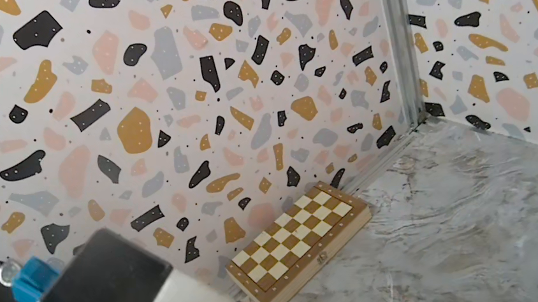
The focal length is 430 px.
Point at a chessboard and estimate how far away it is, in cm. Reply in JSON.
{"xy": [322, 221], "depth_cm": 74.3}
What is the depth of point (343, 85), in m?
0.839
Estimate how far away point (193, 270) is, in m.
0.761
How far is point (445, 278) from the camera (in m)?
0.608
